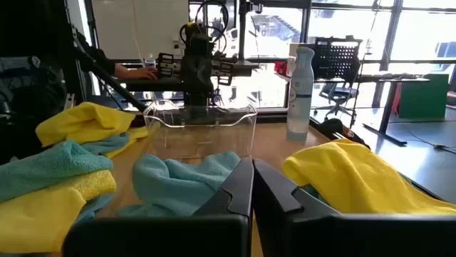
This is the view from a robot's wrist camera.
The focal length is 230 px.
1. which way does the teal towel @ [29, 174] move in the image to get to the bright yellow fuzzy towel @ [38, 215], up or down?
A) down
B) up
A
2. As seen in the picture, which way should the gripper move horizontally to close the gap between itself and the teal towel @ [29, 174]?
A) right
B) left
B
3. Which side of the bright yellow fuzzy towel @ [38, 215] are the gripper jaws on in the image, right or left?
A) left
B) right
B
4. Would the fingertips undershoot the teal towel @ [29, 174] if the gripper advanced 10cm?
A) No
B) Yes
B
